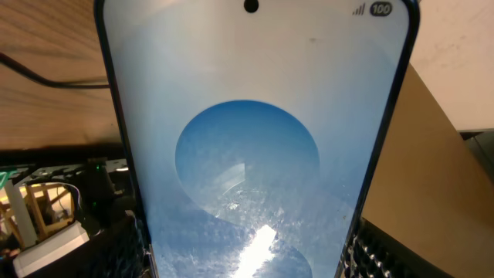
Query: Compute the lateral displacement of the phone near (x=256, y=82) from the center of the fingertips. Give it in centimeters. Answer in a sentence.
Result: I need to move sideways to line up with the phone, and the move is 0.3 centimetres to the right.
Query: Looking at this photo, what's the depth of the phone? Give it in centimeters. Answer in a sentence.
Result: The camera sees the phone at a depth of 6.6 centimetres.
